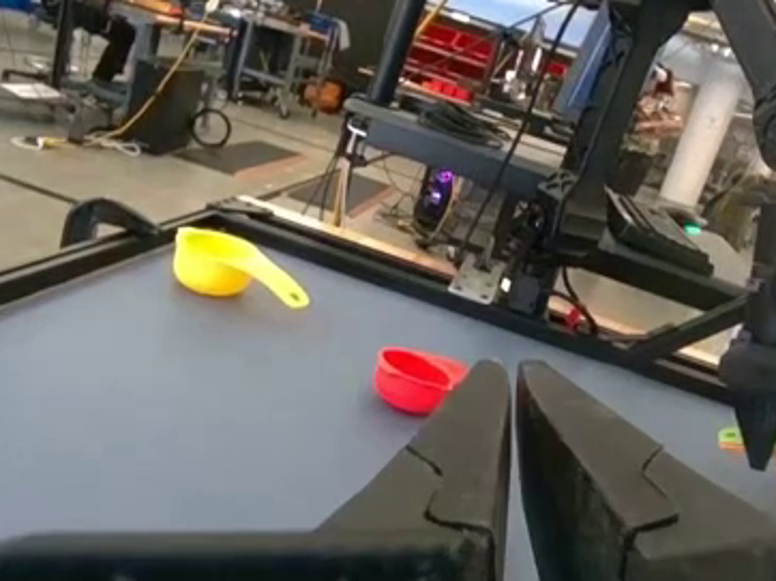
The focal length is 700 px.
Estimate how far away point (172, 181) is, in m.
4.13
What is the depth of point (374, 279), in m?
0.79
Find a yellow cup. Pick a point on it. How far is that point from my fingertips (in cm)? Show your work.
Where the fingertips would meet: pixel (514, 390), depth: about 11.0 cm
Yellow cup: pixel (221, 262), depth: about 60.8 cm
Ahead = object depth - fingertip depth = 60.8 - 11.0 = 49.8 cm
Right of the fingertips: about -21.0 cm
Down from the fingertips: about -2.4 cm
Straight-line distance = sqrt(ahead^2 + right^2 + down^2) = sqrt(49.8^2 + (-21.0)^2 + (-2.4)^2) = 54.1 cm
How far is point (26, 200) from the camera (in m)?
3.14
